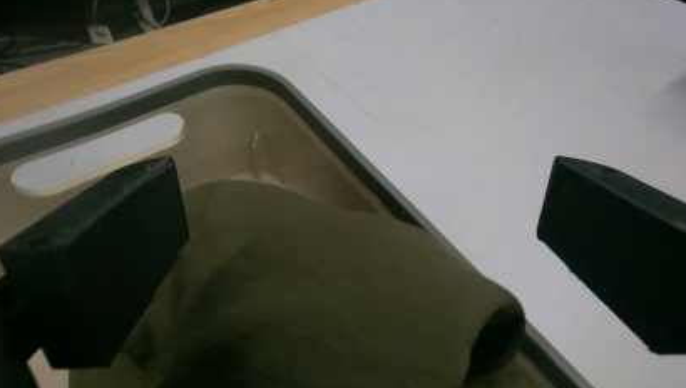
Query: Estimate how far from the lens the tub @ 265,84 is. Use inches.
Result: 8 inches
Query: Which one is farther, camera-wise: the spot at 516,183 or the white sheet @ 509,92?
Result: The white sheet @ 509,92
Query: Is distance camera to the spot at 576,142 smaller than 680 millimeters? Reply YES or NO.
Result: YES
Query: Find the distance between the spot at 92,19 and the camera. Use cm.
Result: 141 centimeters
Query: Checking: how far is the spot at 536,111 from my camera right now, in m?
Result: 0.35 meters
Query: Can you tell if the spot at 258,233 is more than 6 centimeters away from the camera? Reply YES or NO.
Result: YES
